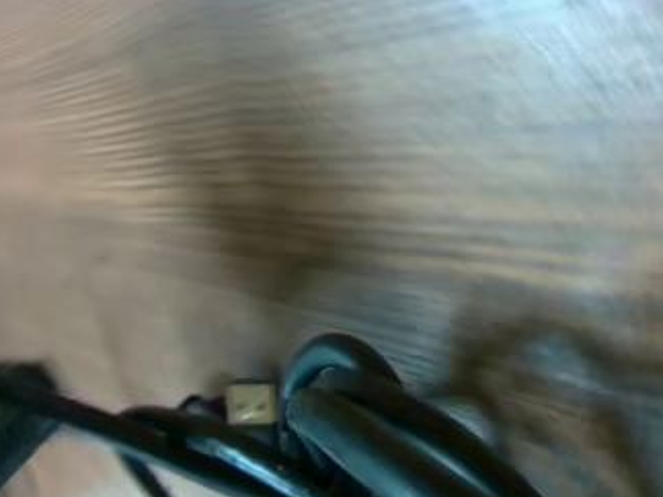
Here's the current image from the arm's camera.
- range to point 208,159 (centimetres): 18
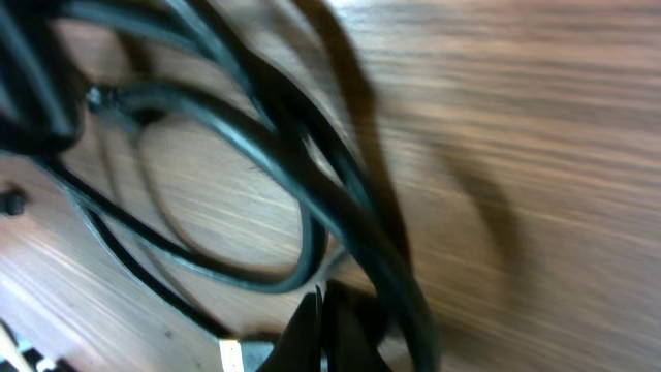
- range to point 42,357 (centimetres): 44
